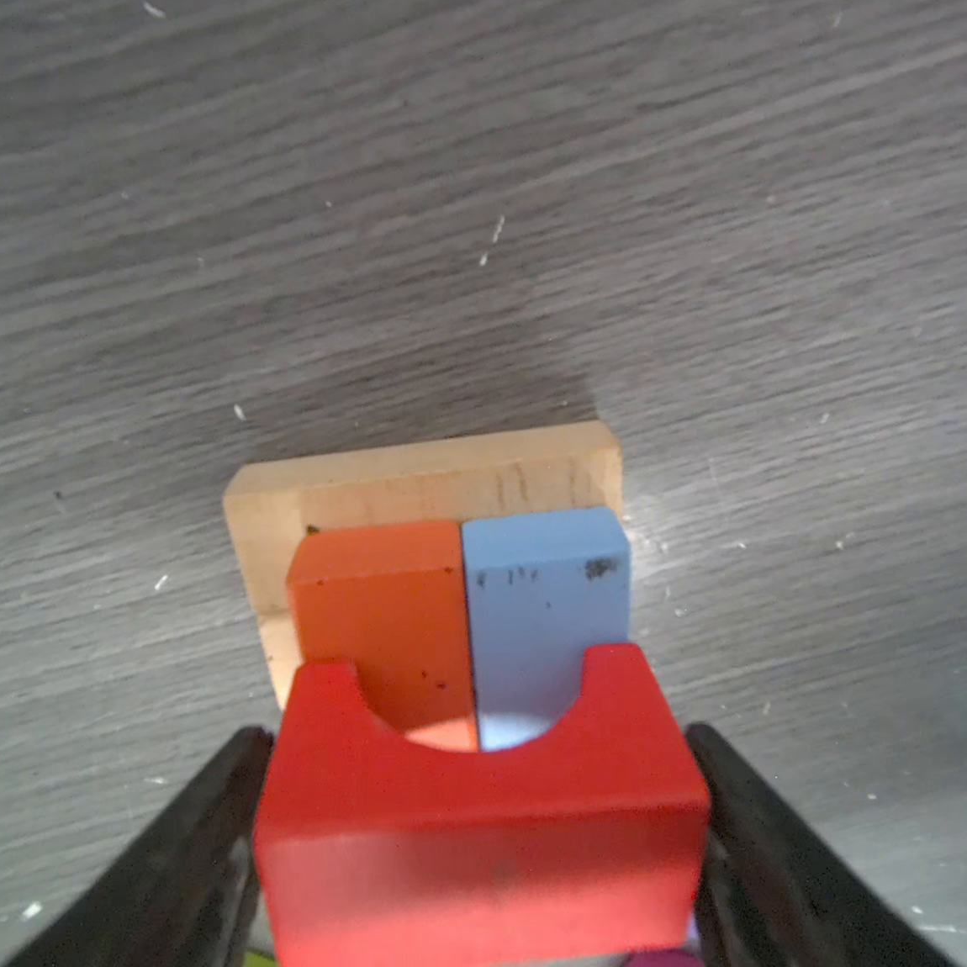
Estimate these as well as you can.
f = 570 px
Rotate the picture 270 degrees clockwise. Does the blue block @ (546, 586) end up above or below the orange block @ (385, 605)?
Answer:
Above
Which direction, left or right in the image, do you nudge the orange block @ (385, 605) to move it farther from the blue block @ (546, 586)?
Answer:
Left
